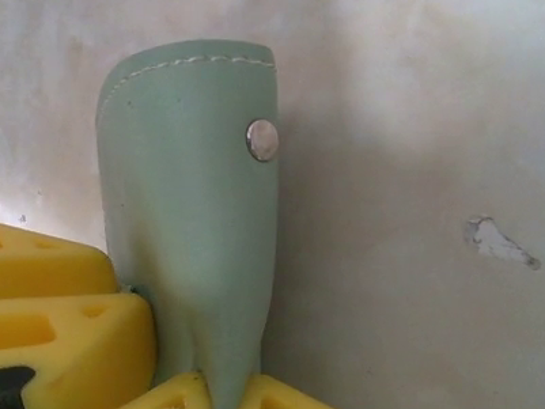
1. Determine the additional camera distance of point (345,353) over point (189,109). Give it in m.
0.028 m
2. Which is the far one, the card holder at (189,185) or point (135,3)?
point (135,3)
3. From this vantage point, how far off is point (196,125) (m)?
0.080 m
4. How much distance lies between point (242,162) and the card holder at (189,185), point to point (m)?
0.009 m
5. Say the depth of point (105,368). Give it in m.
0.080 m
6. How far would I have to move to get from point (345,353) to point (189,109) in a straight line (m)?
0.059 m
7. How far away does point (276,158) sit from the point where this was shot (m)?
0.086 m
8. Tell me the distance from the viewpoint to point (242,162). Give it in m.
0.081 m
